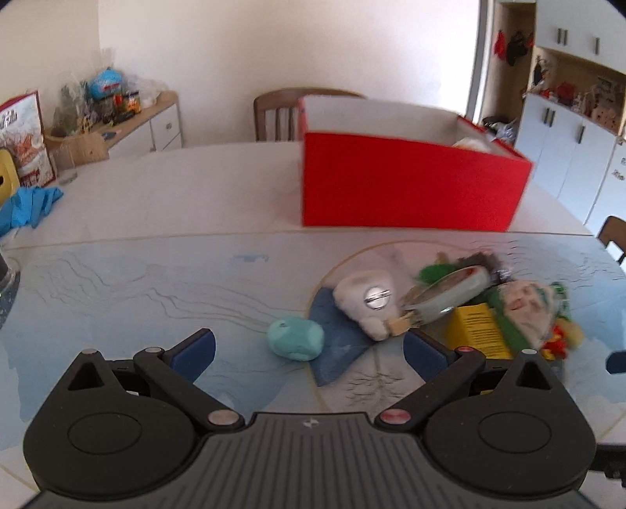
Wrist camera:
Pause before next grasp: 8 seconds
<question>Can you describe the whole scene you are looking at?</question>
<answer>You are facing a large table with a map-like pattern on its surface, with a red box, a small teal object and a cluster of assorted items on it. Behind it are a pale wall, a wooden chair and a low cabinet with clutter on top. White cupboards and open shelves stand on the right.</answer>
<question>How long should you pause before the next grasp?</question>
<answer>8 seconds</answer>
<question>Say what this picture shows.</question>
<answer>Your open gripper is in front of a table that holds a teal lump, a pile of small mixed items and a large open box.</answer>
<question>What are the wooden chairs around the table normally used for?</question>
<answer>Sitting on</answer>
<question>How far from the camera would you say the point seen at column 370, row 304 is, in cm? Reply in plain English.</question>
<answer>It's about 21.5 centimeters away.</answer>
